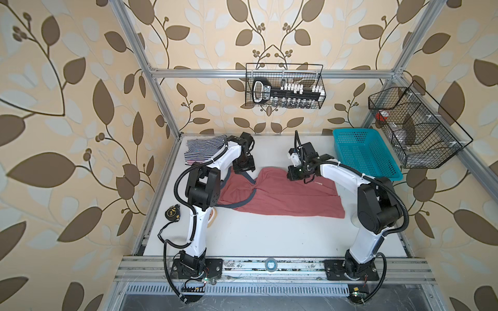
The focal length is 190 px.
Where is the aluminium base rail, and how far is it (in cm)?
(407, 280), 74.8 cm
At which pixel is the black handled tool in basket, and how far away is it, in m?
(262, 90), 0.847 m
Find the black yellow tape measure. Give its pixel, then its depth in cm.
(173, 213), 87.5 cm
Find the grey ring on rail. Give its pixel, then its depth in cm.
(271, 264), 76.6 cm
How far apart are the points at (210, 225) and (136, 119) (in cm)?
58.5
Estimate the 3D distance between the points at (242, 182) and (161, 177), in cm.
48.4
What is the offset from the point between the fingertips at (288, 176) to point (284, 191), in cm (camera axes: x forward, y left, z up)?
2.4, 1.2, -7.9
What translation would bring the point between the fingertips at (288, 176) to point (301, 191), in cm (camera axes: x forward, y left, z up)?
2.9, -7.2, -7.6
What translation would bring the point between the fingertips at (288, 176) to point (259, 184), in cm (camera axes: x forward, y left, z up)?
4.2, 14.1, -4.3
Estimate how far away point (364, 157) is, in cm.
111.1
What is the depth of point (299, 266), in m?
0.766
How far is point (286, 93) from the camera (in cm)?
85.0
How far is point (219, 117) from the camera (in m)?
1.157
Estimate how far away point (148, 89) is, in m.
0.968
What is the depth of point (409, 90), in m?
0.823
